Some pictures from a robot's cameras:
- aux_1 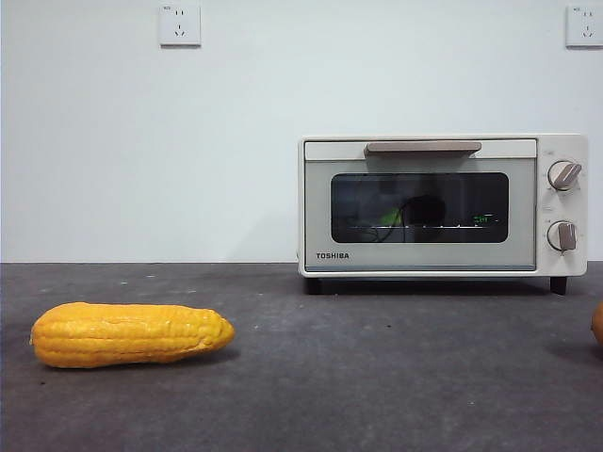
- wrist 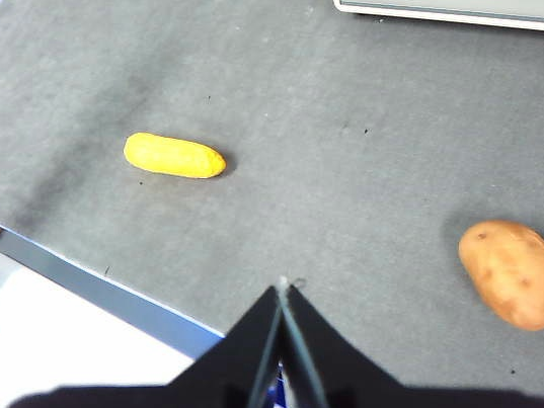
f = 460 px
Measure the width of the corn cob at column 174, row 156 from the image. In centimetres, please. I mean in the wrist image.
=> 4.3
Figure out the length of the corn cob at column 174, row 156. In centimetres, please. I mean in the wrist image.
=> 12.7
